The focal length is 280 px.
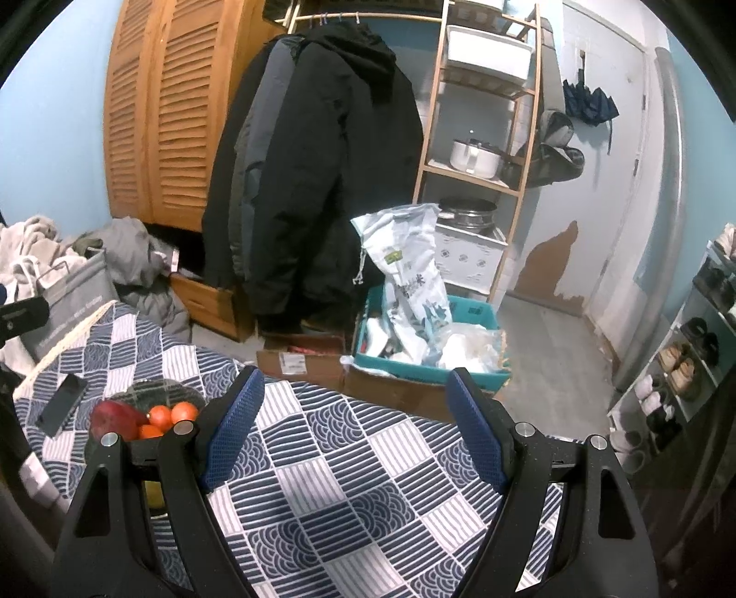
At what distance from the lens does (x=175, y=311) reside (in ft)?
3.07

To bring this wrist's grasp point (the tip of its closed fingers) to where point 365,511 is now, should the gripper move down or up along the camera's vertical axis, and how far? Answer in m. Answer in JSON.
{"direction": "down", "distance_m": 0.251}

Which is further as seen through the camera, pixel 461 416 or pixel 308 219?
pixel 308 219

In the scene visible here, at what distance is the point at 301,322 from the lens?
97.9cm

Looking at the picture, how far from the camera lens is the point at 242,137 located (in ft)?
1.79

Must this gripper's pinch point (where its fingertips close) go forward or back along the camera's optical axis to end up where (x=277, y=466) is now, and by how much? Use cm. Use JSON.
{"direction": "forward", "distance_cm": 19.5}

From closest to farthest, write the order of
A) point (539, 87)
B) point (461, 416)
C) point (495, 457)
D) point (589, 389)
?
point (495, 457) → point (461, 416) → point (539, 87) → point (589, 389)

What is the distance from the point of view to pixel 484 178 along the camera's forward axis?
2.293ft

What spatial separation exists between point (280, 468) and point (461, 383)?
33.1cm

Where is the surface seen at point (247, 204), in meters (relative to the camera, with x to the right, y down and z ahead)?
(-0.248, -0.215, 0.596)

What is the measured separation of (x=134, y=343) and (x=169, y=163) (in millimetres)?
588

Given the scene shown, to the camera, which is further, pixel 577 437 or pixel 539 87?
pixel 577 437

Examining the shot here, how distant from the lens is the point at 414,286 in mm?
651

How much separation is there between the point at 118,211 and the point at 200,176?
1.952 ft

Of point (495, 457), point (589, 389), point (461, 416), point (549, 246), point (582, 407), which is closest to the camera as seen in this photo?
point (495, 457)

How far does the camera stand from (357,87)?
1.722 feet

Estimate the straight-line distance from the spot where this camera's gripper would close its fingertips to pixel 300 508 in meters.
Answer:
0.29

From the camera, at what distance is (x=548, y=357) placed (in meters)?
1.16

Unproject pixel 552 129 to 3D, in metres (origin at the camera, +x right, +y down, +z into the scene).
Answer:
(0.575, -0.490, 0.572)

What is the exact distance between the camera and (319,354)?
81.6cm

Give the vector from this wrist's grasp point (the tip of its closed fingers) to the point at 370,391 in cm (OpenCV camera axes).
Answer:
(3.3, 17.7, 49.5)

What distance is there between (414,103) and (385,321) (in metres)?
0.73

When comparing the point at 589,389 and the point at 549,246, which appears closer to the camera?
the point at 589,389

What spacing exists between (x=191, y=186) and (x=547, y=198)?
5.442ft

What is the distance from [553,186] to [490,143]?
0.70m

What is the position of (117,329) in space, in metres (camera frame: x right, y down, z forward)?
(-0.548, 0.074, 0.478)

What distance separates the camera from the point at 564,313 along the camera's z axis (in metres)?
1.50
